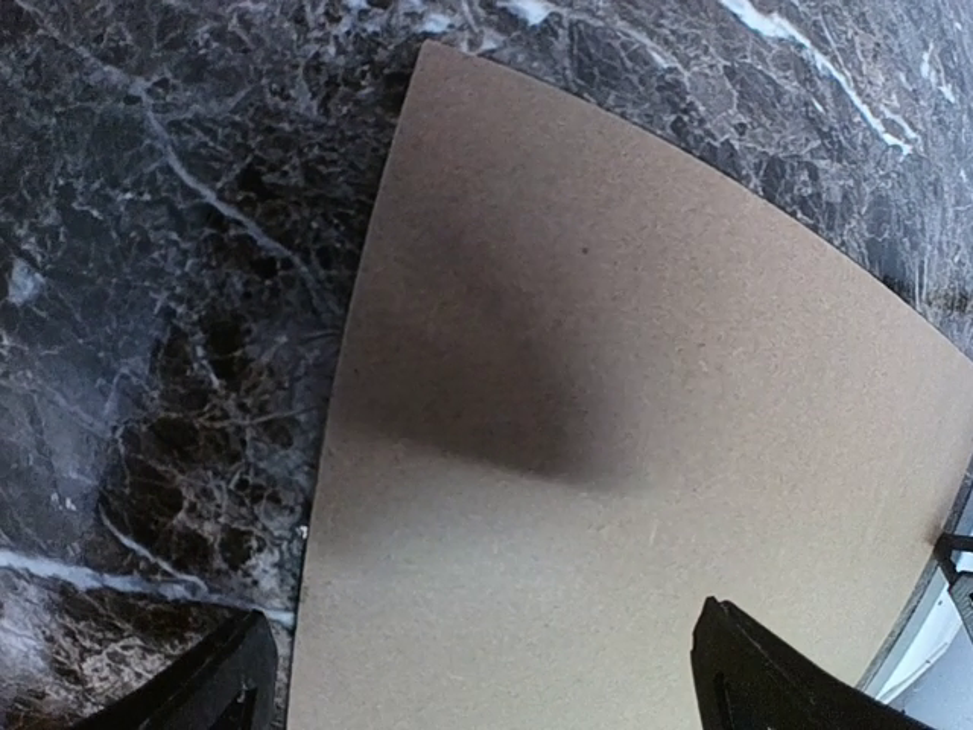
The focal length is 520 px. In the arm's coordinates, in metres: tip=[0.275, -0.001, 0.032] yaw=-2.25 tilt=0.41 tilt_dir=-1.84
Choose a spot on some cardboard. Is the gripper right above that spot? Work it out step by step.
Cardboard: pixel (627, 399)
Going straight down, the gripper lands at: (452, 587)
Error right in the image ≈ 0.043 m
Error up in the image ≈ 0.040 m
Image right, in the arm's axes = (cos(yaw), sin(yaw)) = (cos(-2.25), sin(-2.25)) = (-0.628, -0.778)
Image up, in the arm's axes = (-sin(yaw), cos(yaw)) = (0.778, -0.628)
Move = error right × image right + error up × image up = 0.043 × (-0.628, -0.778) + 0.040 × (0.778, -0.628) = (0.004, -0.059) m
Target = tip + move = (0.275, -0.001) + (0.004, -0.059) = (0.279, -0.060) m
Distance to move = √(0.004² + (-0.059)²) = 0.059 m
Lined up (within 0.02 m)? 0.059 ≥ 0.02, so no
